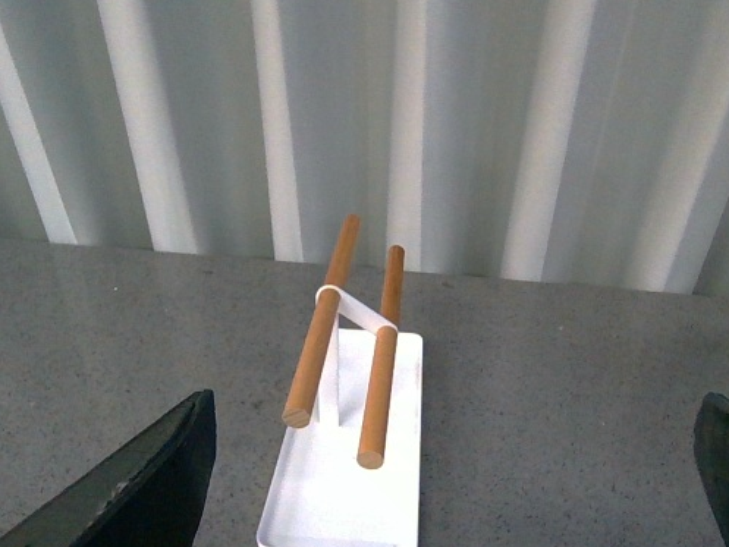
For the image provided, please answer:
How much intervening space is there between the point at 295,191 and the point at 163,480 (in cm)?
59.4

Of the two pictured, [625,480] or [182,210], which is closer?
[625,480]

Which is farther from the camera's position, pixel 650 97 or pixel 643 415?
pixel 650 97

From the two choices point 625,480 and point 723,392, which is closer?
point 625,480

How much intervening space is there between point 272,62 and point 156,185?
0.211m

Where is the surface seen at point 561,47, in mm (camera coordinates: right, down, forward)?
(190, -218, 561)

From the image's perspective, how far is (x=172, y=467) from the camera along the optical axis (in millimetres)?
83

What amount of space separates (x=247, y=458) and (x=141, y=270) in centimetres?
34.3

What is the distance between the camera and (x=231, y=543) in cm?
39.1

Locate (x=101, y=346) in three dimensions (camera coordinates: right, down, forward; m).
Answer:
(-0.255, 0.072, 0.581)

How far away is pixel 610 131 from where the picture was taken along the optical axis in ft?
2.017

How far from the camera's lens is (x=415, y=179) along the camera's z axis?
0.640 meters

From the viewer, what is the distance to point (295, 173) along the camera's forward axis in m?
0.650

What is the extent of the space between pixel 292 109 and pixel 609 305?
41.2cm

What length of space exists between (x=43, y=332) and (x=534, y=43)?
0.569 metres

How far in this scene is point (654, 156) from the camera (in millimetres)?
634

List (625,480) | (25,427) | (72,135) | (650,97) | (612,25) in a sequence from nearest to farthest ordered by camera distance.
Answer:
(625,480)
(25,427)
(612,25)
(650,97)
(72,135)

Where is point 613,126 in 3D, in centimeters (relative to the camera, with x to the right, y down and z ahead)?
(26.6, -15.6, 61.4)

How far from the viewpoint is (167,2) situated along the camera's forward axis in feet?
1.966

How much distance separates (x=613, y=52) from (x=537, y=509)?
435mm

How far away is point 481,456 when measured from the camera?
0.457 metres

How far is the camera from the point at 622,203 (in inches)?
26.37

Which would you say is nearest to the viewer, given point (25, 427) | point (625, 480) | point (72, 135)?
point (625, 480)
